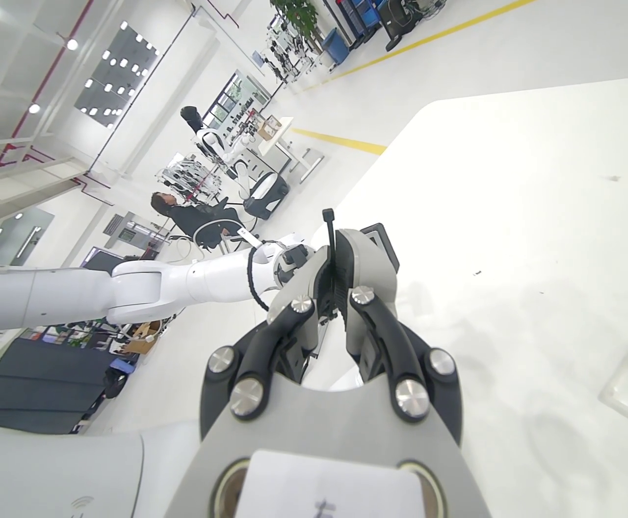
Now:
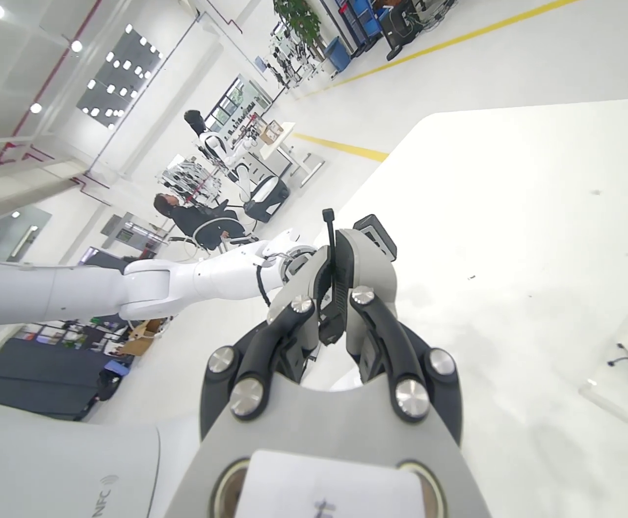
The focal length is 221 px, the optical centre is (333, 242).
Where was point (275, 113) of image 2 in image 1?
[274, 108]
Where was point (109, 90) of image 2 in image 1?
[106, 89]
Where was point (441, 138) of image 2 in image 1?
[442, 127]
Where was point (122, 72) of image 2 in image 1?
[119, 70]
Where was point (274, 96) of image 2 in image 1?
[272, 92]
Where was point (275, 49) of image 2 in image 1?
[273, 43]
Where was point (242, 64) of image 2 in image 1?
[239, 59]
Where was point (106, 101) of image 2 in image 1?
[104, 100]
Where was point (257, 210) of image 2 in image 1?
[257, 207]
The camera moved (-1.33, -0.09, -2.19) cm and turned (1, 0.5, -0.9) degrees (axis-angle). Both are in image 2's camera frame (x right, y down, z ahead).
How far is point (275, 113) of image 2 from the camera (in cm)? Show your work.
In image 1: (274, 108)
Lens distortion: small
Without the rotation = (274, 108) rotated by (-1, -0.5, 0.9) degrees = (275, 112)
Shift in y = 112 − 113 = -1 px, too small to triangulate
Depth by eye ≈ 543.7 cm
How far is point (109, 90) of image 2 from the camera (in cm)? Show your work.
In image 1: (106, 89)
Lens distortion: small
Without the rotation = (106, 89) rotated by (-1, -0.5, 0.9) degrees = (107, 90)
Shift in x = 107 − 109 = -2 px, too small to triangulate
Depth by eye ≈ 461.6 cm
